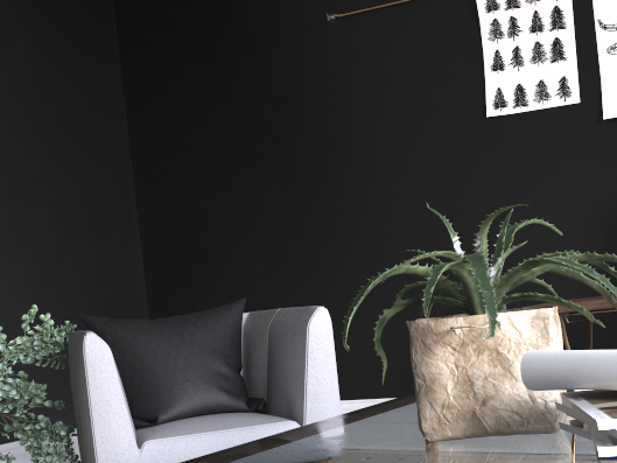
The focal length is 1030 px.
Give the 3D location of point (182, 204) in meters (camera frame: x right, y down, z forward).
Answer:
(-0.67, -0.14, 5.52)

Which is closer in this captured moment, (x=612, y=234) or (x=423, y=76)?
(x=612, y=234)

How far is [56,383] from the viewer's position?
4941mm

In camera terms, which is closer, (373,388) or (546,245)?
(546,245)

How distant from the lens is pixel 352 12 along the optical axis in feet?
16.4

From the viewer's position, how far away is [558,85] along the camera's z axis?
4.54 m

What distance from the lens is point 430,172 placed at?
190 inches

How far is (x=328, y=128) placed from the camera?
5089 millimetres

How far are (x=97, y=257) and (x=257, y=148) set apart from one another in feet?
3.28

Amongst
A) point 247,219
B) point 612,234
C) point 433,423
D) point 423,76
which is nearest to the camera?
point 433,423

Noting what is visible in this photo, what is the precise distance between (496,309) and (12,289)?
3726mm

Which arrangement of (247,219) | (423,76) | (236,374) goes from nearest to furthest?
(236,374) → (423,76) → (247,219)

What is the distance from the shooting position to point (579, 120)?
4.50 meters

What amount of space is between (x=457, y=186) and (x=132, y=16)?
83.0 inches

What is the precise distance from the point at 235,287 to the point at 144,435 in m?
2.22

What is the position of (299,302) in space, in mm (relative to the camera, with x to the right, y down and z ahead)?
(-47, 354, 5160)

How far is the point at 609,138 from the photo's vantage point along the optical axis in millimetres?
4440

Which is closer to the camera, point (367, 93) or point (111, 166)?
point (367, 93)

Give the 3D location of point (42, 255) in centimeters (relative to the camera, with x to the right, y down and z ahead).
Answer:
(-130, 12, 499)

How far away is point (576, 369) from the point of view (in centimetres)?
134

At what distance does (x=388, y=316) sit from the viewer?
5.64 ft

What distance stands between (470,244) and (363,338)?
692mm

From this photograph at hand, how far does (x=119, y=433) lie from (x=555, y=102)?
248cm
